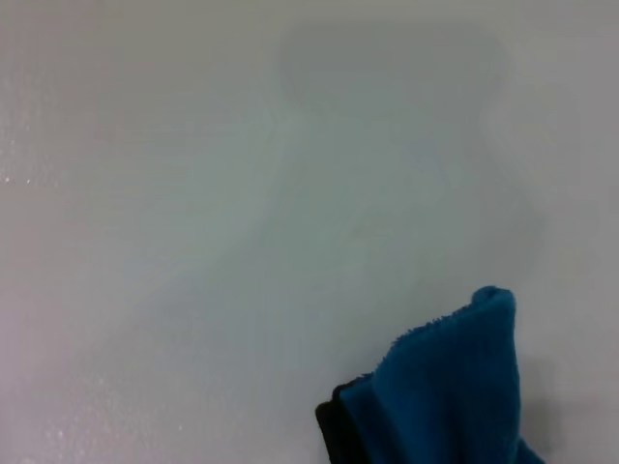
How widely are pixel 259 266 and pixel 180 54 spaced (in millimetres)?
105

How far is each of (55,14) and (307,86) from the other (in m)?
0.119

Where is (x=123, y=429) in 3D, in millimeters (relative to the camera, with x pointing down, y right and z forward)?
(77, -76, 232)

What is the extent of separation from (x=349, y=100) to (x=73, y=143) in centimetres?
12.2

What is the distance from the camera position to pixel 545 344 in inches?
9.47

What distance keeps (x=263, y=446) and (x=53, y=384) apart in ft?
0.285

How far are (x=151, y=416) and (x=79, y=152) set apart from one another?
11.5 centimetres

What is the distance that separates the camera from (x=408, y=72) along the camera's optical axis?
27.1cm

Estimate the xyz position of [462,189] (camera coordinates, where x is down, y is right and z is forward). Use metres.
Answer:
(-0.019, 0.064, 0.256)

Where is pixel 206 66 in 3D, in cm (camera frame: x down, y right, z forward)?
(-7.6, -5.0, 26.7)

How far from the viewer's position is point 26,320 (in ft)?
0.785

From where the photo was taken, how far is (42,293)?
0.793 ft

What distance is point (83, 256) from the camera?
0.245 m

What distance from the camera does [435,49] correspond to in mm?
274

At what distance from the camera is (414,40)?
0.904 feet

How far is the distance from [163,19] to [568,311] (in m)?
0.220

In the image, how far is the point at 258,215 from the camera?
0.250 meters

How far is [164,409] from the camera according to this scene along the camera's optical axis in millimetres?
234
